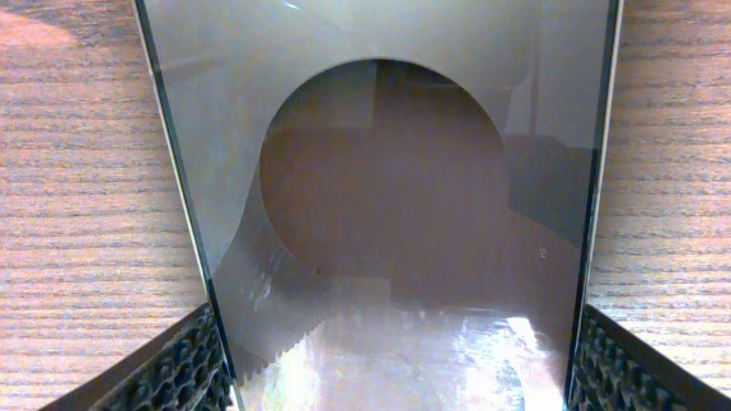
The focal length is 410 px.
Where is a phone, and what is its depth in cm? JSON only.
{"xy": [385, 82], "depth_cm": 7.8}
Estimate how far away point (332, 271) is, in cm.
9.2
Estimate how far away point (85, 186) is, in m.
0.088
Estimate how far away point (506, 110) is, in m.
0.079
